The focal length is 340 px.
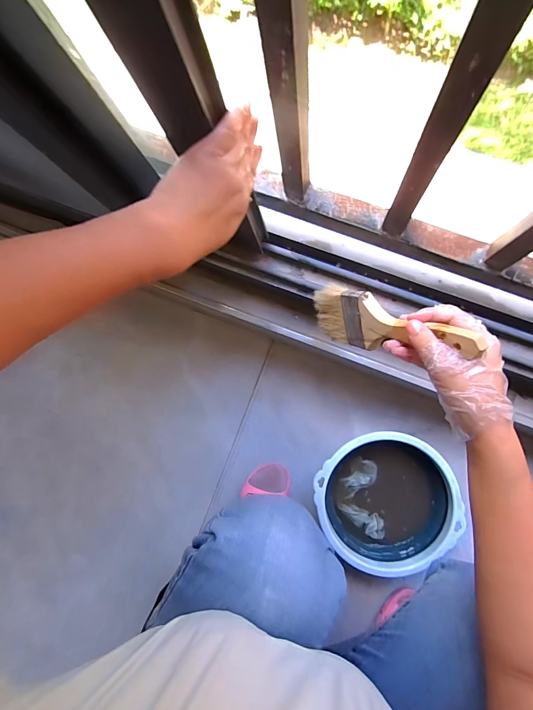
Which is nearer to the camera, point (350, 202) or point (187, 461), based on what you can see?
point (350, 202)

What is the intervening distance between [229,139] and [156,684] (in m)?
0.37

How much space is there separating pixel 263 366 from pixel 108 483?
39.5 centimetres

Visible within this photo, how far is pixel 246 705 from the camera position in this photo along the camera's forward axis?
0.636ft

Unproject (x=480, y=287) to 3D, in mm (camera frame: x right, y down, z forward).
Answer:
(346, -108, 524)

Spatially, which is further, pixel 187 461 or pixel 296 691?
pixel 187 461

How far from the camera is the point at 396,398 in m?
0.62

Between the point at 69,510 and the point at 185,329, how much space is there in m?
0.44

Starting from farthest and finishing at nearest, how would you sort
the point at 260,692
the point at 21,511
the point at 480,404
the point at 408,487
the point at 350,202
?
the point at 21,511
the point at 408,487
the point at 350,202
the point at 480,404
the point at 260,692

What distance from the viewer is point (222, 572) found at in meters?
0.29

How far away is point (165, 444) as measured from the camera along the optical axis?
71.5 cm

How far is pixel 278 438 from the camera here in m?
0.68

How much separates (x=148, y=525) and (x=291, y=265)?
57.0 cm

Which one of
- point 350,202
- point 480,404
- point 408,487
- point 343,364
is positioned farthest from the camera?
point 343,364

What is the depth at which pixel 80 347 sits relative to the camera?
2.491ft

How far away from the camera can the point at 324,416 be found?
672 millimetres

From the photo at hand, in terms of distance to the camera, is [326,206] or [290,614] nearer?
[290,614]

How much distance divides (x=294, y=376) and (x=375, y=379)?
16.1 cm

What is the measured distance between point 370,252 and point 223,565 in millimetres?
493

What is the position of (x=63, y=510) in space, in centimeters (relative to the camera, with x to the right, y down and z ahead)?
(-41.1, 31.9, 70.4)

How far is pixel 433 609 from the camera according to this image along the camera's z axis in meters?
0.34

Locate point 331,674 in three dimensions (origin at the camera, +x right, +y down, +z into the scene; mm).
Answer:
(47, 228, 228)

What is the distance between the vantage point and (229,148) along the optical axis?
0.28 meters
